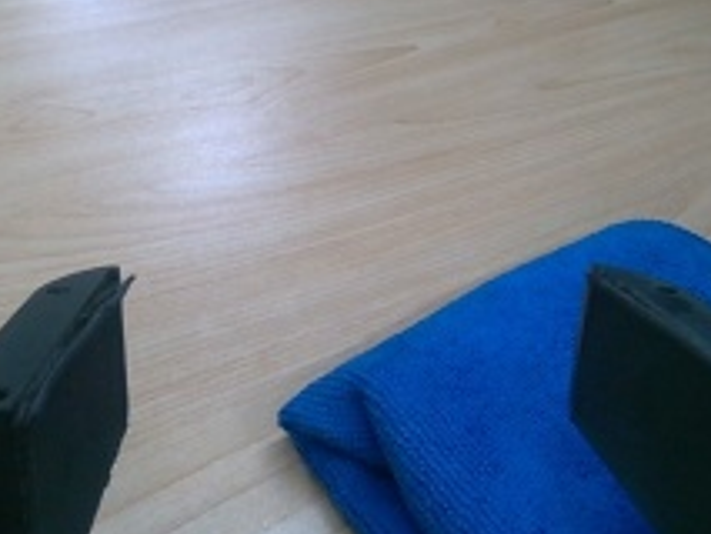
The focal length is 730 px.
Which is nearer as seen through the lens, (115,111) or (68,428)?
(68,428)

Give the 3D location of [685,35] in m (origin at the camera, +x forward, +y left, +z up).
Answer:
(0.457, -0.196, 0.139)

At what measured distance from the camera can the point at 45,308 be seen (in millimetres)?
80

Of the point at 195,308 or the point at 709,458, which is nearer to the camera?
the point at 709,458

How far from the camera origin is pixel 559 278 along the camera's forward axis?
0.727 ft

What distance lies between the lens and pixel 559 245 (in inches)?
10.83

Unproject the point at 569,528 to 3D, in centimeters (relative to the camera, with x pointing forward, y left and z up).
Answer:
(15.9, -4.5, -5.6)

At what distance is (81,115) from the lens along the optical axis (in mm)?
266

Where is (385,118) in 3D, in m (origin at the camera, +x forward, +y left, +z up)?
(0.313, -0.012, 0.063)

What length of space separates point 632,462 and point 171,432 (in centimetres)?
11.9

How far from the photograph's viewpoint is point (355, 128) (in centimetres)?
30.2

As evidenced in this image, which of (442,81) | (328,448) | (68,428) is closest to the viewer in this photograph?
(68,428)

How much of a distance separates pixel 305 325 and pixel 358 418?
52 mm

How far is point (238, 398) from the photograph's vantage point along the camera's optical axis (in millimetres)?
192

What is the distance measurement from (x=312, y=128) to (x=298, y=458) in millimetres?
153

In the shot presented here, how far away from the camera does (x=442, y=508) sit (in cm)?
15.7

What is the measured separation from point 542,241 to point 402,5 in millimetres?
192

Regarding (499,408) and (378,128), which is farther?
(378,128)

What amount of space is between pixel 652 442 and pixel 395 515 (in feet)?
0.29

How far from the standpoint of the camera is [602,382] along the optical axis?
10.2cm

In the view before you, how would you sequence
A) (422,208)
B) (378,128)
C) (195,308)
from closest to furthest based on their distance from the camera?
(195,308)
(422,208)
(378,128)

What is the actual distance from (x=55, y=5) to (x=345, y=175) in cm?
16.7

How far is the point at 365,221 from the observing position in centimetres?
25.9
